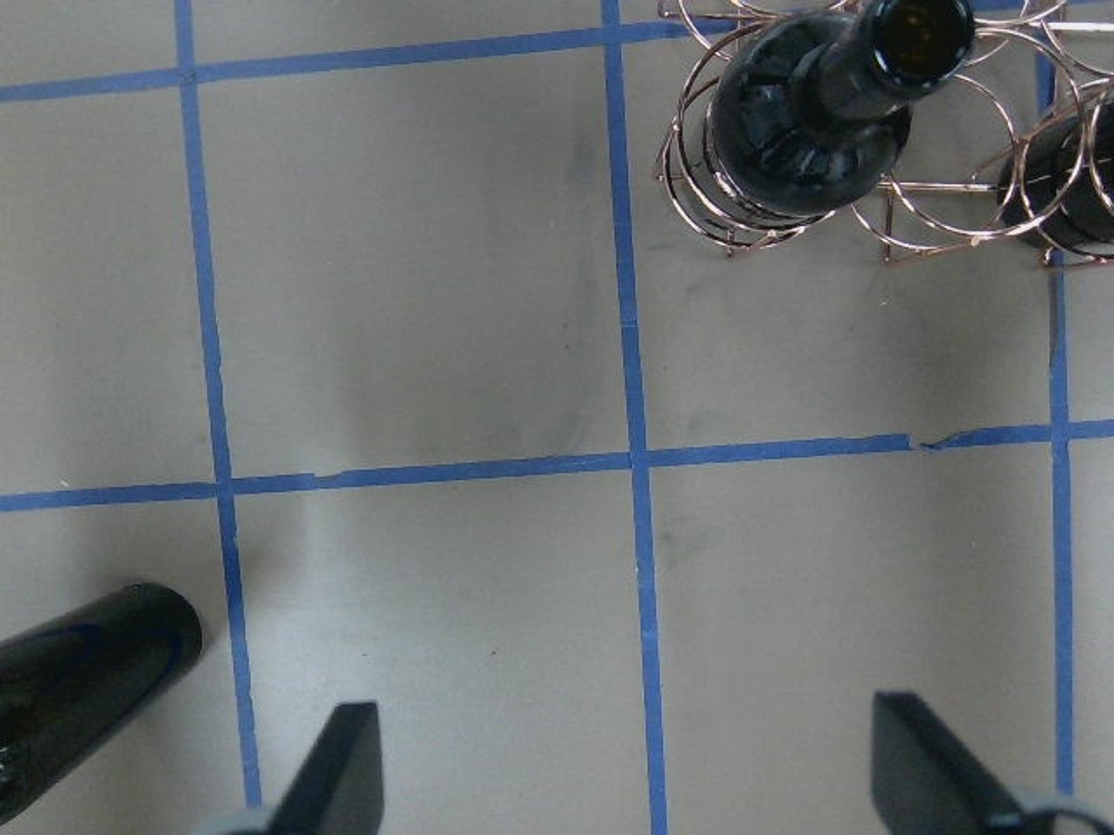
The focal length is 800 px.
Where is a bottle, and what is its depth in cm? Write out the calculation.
Position in the image: (810, 117)
Endpoints: (753, 35), (906, 139)
Apparent span = sqrt((906 - 753)**2 + (139 - 35)**2) = 185 px
Actual span ~ 6.6 cm
Depth = focal length * actual span / apparent span = 800 * 6.6 / 185 = 28.5 cm
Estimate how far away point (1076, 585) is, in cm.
46.0
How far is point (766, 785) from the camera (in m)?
0.48
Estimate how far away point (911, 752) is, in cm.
12.9
